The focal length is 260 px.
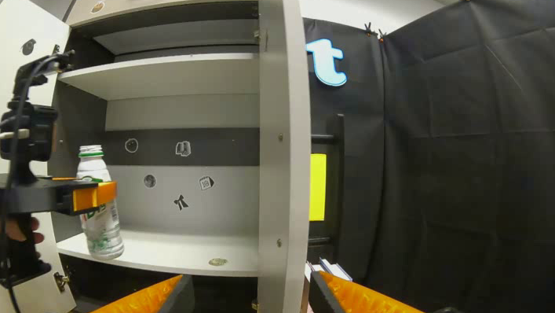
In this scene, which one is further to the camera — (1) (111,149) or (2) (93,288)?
(1) (111,149)

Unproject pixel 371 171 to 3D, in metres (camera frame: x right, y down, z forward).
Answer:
(0.445, 0.078, 1.123)

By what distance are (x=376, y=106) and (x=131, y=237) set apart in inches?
45.85

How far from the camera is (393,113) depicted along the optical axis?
1.10 m

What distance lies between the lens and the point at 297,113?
172mm

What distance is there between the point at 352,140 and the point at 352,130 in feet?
0.16

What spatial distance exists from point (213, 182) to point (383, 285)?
1002 mm

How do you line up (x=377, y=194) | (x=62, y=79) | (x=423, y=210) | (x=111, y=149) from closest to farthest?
(x=62, y=79) → (x=111, y=149) → (x=423, y=210) → (x=377, y=194)

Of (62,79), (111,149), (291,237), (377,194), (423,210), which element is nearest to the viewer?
(291,237)

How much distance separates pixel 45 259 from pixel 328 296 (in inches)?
22.02

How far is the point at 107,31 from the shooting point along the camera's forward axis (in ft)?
1.47

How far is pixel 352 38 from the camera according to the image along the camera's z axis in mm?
1154

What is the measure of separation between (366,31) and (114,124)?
132.7 centimetres

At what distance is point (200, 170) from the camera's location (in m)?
0.69

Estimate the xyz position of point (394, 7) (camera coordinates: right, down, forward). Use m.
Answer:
(0.900, -1.229, 1.395)

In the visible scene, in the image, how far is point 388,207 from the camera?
1084mm

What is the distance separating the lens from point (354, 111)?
1114 mm

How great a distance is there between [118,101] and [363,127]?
3.318 ft

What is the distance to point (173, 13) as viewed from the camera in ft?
1.45

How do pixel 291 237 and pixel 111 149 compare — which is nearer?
pixel 291 237

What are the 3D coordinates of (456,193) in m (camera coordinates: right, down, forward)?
(0.672, 0.143, 0.753)

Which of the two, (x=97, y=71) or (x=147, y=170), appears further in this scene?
(x=147, y=170)

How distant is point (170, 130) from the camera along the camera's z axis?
67.5 cm
